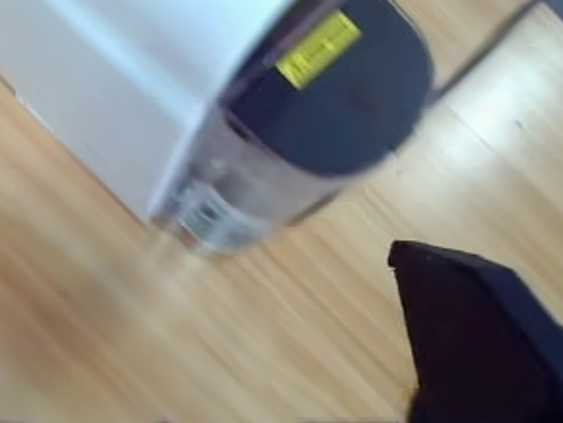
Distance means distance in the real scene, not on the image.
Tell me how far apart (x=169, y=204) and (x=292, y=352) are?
0.14 metres

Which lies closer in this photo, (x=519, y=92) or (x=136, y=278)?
(x=136, y=278)

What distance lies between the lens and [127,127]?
0.31 metres

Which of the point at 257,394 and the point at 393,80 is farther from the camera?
the point at 257,394

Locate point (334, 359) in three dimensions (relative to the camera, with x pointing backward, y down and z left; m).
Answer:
(-0.417, 0.106, -0.038)

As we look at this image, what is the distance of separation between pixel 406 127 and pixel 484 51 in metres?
0.31

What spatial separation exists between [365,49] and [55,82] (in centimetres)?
17.2

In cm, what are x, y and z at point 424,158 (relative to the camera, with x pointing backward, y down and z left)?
(-50.1, -4.0, -11.0)

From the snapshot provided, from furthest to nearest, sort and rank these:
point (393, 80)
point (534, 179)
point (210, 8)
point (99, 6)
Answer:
point (534, 179) > point (393, 80) > point (99, 6) > point (210, 8)

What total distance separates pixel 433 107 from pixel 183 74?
314 mm

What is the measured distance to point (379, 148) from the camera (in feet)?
0.90

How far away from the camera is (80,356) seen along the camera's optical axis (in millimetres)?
348

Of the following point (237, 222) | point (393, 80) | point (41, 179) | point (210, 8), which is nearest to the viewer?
point (210, 8)

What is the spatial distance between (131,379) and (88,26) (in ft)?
0.70

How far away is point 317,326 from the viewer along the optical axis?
0.42 m

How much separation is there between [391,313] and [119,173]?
0.23 meters

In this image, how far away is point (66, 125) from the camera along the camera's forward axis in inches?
14.18

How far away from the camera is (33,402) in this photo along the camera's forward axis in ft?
1.07

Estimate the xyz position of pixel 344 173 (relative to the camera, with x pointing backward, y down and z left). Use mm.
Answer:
(-263, -16, -26)

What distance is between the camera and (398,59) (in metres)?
0.29

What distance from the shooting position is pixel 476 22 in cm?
56.6

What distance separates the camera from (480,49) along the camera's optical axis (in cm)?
55.7

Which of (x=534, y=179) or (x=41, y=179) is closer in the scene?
(x=41, y=179)
